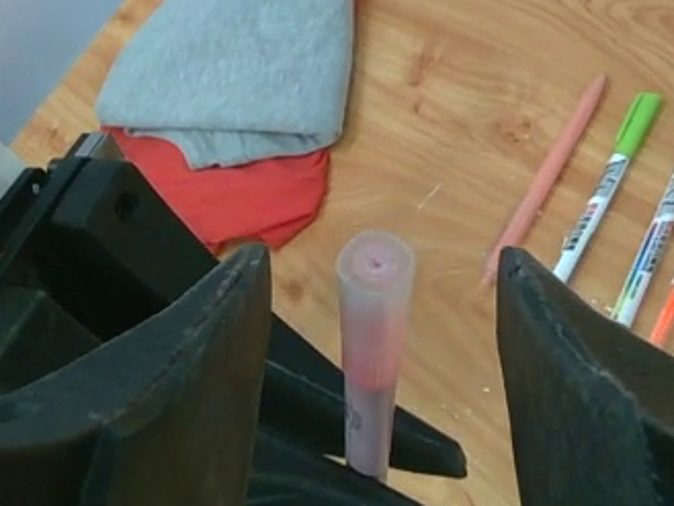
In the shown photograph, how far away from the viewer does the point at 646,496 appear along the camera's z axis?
70 millimetres

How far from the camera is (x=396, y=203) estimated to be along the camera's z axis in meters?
0.50

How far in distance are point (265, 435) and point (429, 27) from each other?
1.302 feet

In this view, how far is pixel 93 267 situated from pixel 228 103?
14.35 inches

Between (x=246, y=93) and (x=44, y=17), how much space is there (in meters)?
0.30

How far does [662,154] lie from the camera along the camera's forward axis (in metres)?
0.42

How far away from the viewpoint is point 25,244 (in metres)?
0.18

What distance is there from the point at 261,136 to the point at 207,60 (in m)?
0.07

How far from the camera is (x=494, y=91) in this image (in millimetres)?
490

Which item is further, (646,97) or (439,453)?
(646,97)

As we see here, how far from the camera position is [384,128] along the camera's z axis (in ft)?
1.71

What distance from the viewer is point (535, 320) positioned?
0.376 feet

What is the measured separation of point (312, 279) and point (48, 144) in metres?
0.31

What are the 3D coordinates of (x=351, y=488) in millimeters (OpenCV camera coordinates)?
(4, 56, 200)

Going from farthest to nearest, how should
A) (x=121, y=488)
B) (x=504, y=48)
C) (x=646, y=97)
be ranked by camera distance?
(x=504, y=48) > (x=646, y=97) > (x=121, y=488)

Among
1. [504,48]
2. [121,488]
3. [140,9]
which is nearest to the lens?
[121,488]

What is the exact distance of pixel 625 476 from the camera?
76 millimetres

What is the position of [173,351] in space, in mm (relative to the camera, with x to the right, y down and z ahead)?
(-19, 11, 97)

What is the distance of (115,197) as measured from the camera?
0.18 m

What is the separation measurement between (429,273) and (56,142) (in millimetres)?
374

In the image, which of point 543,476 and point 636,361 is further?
point 543,476

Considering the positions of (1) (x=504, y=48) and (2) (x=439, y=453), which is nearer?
(2) (x=439, y=453)

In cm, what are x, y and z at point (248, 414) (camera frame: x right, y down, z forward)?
(-1.4, 2.6, 13.3)
